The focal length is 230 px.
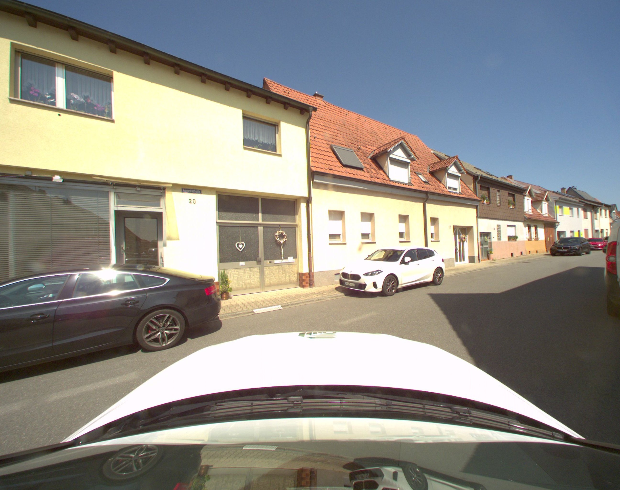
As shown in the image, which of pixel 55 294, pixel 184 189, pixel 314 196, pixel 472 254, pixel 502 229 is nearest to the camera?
pixel 55 294

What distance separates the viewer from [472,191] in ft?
52.4

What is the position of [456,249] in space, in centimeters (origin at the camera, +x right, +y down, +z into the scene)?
(925, 39, 1511)

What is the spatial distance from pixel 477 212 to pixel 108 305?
752 inches

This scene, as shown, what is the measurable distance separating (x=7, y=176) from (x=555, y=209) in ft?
132

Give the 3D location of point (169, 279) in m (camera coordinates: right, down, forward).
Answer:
(-2.47, 0.61, 3.95)

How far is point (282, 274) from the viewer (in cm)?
838

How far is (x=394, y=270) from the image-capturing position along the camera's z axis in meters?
7.24

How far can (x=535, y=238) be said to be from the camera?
22.6 meters

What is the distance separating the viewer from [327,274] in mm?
8987

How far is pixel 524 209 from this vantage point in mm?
21120

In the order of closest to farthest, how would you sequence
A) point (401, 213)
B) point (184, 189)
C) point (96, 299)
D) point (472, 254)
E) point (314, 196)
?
point (96, 299), point (184, 189), point (314, 196), point (401, 213), point (472, 254)

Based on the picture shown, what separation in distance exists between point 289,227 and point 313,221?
36.5 inches

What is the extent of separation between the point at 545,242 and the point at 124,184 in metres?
34.2

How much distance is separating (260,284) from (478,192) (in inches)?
644

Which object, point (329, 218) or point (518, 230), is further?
point (518, 230)

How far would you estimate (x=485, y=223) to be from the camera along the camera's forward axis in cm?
1671

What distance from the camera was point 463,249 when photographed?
51.8ft

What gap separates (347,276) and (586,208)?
45.9m

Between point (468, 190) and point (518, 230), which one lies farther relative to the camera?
point (518, 230)

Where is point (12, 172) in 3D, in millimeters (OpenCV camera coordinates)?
(-6321, -1470, 4850)

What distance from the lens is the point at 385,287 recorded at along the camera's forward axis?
7.05 m

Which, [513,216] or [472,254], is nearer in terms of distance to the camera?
[472,254]
